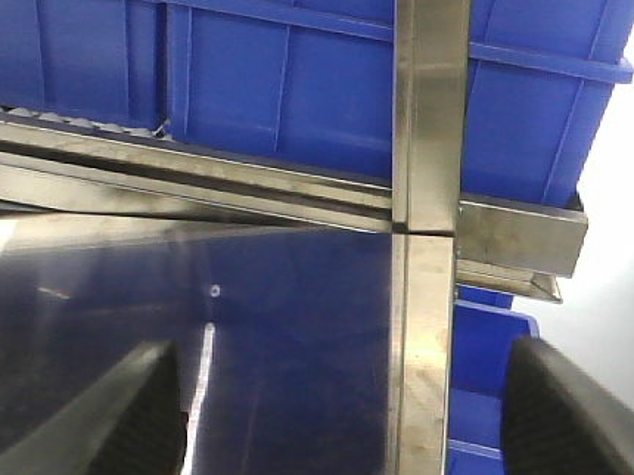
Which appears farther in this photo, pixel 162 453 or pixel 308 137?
pixel 308 137

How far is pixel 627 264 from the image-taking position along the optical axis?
2079 millimetres

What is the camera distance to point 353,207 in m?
0.753

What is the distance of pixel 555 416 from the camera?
9.6cm

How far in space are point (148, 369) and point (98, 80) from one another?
2.592ft

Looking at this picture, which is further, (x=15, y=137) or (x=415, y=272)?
(x=15, y=137)

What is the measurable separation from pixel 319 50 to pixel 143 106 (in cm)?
23.5

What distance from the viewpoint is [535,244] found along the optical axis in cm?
74.6

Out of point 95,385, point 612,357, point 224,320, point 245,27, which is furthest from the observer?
point 612,357

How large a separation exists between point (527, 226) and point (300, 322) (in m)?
0.287

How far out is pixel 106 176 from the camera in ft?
2.483

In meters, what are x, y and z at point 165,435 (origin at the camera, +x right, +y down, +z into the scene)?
(-0.023, 0.030, 0.114)

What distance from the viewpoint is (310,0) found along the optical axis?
70.6cm

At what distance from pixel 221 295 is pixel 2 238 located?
24.5 centimetres

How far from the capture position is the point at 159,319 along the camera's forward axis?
0.590 m

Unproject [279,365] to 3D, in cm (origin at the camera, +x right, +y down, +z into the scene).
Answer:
(-2.7, 9.3, 53.5)

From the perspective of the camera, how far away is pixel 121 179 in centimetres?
75.4

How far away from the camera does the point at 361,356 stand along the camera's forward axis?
542mm

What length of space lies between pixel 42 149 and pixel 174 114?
144mm

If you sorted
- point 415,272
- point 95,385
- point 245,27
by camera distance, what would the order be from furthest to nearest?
point 245,27 > point 415,272 > point 95,385

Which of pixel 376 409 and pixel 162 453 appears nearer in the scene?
pixel 162 453

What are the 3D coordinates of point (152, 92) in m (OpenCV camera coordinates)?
(-0.187, -0.166, 0.834)

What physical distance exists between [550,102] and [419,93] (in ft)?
0.538
